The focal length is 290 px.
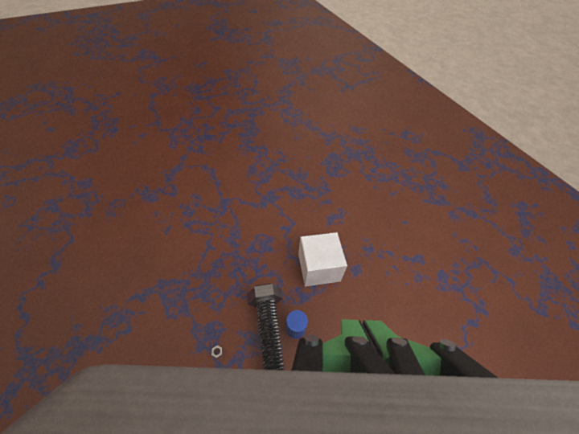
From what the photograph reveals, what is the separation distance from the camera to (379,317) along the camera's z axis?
0.309 metres

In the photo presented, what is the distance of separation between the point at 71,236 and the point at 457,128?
1.951 ft

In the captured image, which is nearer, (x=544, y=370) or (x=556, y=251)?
(x=544, y=370)

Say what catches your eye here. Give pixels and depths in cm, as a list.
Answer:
- cap [296, 324]: 27.6 cm
- bolt [268, 323]: 27.9 cm
- nut [213, 351]: 28.0 cm
- block [322, 259]: 30.1 cm

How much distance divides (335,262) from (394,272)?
0.086m

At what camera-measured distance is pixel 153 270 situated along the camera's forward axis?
33.2 centimetres

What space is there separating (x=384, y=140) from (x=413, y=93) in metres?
0.161

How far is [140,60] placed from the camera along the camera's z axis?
0.602 m

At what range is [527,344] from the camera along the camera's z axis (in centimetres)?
29.7

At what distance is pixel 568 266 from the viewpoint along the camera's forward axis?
0.351 meters

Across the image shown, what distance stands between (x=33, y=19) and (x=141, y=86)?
42.9 cm

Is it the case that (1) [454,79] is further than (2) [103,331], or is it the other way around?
(1) [454,79]

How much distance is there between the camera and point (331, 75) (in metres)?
0.589

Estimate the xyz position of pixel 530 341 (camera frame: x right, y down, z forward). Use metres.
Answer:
(0.245, 0.127, 0.299)

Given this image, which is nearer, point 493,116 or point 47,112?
point 47,112

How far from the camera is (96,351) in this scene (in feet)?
0.924

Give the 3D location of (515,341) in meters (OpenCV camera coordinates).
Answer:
(0.229, 0.126, 0.299)

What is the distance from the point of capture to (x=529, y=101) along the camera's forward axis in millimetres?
1824
